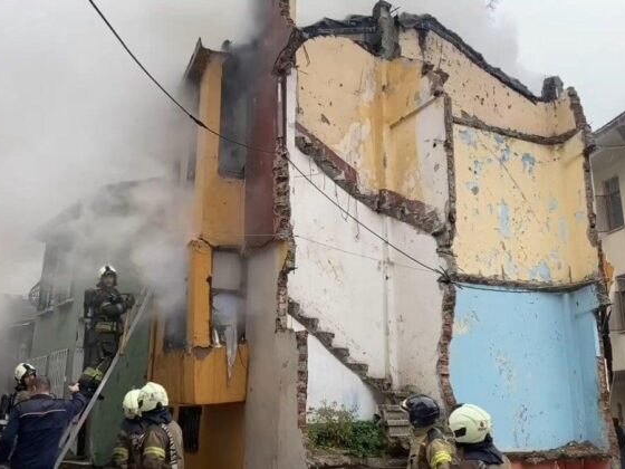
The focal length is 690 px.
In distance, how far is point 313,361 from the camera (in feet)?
32.3

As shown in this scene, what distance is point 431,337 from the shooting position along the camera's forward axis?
405 inches

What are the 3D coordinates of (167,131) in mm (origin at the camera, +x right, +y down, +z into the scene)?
(-2513, -1796, 11958)

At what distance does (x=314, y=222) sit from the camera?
34.3 feet

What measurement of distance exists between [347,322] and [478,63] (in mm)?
5407

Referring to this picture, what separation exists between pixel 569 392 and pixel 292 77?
21.5ft

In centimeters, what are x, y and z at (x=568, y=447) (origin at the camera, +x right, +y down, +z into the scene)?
(389, 324, 1081)

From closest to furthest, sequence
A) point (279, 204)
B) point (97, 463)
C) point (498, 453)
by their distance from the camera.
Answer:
point (498, 453), point (279, 204), point (97, 463)

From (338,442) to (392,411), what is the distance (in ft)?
3.25

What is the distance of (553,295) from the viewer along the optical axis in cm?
1143

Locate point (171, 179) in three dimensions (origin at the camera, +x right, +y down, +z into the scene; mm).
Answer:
(-2404, -941, 11714)

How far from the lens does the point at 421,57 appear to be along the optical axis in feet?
40.2

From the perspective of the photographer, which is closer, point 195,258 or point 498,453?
point 498,453

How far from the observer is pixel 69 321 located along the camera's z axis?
15871 mm

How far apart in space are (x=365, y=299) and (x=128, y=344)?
424cm

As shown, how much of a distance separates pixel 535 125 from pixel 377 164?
122 inches

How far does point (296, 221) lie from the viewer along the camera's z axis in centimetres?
1022

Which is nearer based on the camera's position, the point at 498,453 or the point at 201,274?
the point at 498,453

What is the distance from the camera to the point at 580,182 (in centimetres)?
1193

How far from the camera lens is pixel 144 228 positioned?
11.2m

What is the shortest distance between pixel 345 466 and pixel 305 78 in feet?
18.9

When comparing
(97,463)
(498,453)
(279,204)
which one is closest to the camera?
(498,453)
